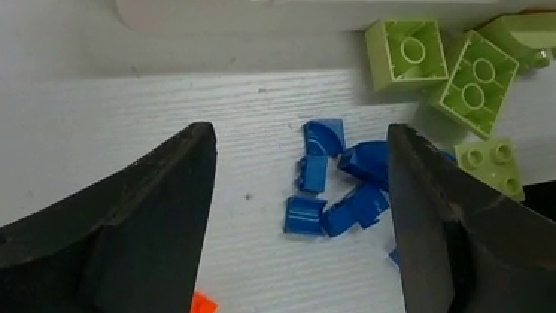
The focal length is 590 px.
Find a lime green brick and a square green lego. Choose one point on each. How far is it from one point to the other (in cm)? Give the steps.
Lime green brick: pixel (538, 38), depth ≈ 30.0 cm
Square green lego: pixel (406, 49), depth ≈ 28.8 cm
Difference in the image plane ≈ 7.0 cm
Depth difference = 30.0 - 28.8 = 1.2 cm
Straight-line distance = sqrt(difference in the image plane^2 + depth difference^2) = sqrt(7.0^2 + 1.2^2) = 7.1 cm
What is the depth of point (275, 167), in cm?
26.2
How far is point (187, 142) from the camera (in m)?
0.127
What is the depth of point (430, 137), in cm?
29.6
